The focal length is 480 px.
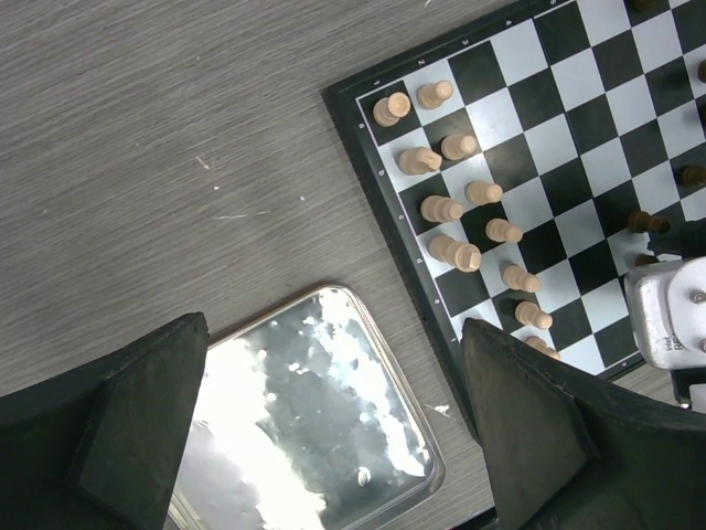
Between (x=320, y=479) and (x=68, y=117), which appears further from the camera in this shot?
(x=320, y=479)

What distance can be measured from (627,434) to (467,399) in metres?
0.304

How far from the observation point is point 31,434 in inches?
2.50

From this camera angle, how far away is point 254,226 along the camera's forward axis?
31.4cm

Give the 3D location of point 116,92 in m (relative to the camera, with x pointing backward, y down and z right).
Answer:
(-0.285, -0.105, -0.144)

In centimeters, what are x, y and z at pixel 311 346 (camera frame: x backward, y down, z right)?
(-33.2, 5.6, -2.9)

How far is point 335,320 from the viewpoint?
0.332m

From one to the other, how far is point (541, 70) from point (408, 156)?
111mm

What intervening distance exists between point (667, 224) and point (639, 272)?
0.476 feet

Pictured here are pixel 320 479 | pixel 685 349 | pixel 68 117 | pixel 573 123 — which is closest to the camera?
pixel 685 349

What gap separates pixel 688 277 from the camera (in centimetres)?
19.0

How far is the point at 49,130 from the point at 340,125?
177mm

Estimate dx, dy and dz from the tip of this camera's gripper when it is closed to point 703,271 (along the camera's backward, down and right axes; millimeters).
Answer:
(-38, -16, 143)

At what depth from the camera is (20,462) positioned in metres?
0.061

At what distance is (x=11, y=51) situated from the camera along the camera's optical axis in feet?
0.888

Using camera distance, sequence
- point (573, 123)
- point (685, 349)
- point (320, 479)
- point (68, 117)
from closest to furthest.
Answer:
point (685, 349) → point (68, 117) → point (573, 123) → point (320, 479)

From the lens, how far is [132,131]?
290mm

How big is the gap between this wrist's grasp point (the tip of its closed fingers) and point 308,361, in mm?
192

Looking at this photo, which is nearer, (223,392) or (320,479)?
(223,392)

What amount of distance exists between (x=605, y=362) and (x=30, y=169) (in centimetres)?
41.6

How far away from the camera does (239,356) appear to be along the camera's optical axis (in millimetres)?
324

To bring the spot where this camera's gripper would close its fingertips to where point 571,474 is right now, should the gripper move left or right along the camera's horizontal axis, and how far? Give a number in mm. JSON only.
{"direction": "right", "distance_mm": 43}

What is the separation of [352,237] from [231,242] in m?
0.081

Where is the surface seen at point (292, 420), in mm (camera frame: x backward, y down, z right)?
(-339, 111, -43)

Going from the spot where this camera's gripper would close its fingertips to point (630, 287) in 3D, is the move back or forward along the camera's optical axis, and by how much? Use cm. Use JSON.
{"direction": "forward", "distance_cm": 6.1}

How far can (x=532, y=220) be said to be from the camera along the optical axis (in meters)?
0.331

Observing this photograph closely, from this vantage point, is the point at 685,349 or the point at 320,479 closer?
the point at 685,349
